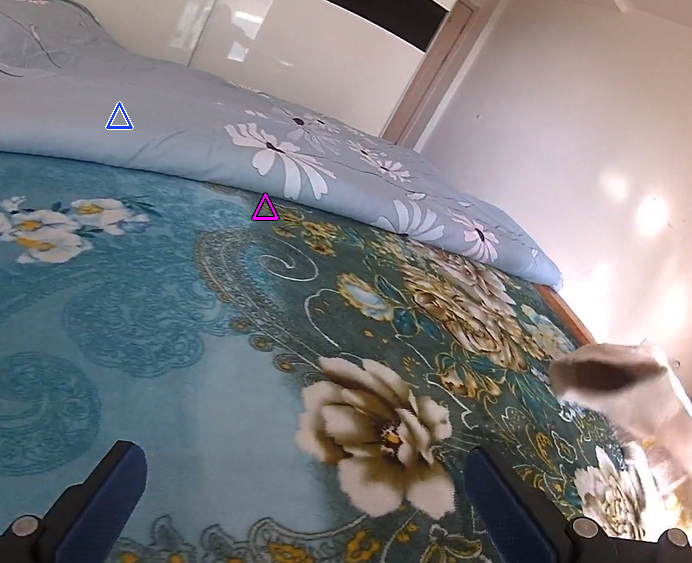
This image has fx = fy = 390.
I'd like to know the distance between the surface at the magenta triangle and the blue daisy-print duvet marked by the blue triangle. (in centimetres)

28.6 cm

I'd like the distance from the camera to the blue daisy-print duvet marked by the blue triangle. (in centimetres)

49.0 cm

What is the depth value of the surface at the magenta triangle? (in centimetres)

56.8 cm

